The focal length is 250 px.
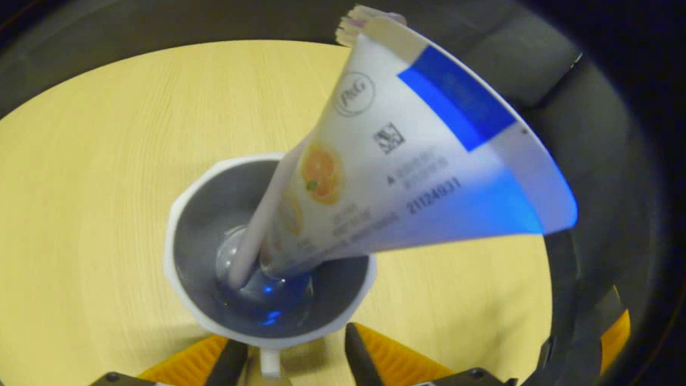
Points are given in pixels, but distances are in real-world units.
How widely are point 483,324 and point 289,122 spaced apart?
15.78 inches

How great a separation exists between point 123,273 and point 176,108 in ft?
0.74

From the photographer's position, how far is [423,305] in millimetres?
228

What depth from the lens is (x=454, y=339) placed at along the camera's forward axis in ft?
0.74

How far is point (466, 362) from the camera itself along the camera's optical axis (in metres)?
0.22

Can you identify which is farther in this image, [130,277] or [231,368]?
[130,277]

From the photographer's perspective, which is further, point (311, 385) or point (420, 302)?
point (420, 302)

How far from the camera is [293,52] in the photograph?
0.37 m

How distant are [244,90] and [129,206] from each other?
0.22 meters

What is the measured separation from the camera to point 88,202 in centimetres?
14.5

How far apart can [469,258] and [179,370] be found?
33.5 cm

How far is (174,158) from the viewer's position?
205 mm

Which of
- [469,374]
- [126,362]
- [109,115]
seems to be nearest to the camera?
[469,374]

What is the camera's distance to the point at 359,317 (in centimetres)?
19.9

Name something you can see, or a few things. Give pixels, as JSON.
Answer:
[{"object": "desktop", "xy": [77, 201]}, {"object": "toothpaste", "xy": [418, 163]}, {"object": "toothbrush", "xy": [259, 235]}, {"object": "cup", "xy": [198, 247]}]

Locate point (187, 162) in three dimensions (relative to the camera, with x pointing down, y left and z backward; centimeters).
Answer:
(-4.2, 15.4, -20.9)

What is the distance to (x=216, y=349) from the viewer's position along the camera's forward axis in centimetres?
8.8

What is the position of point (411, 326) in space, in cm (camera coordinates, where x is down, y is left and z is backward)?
(15.1, -7.9, -21.2)
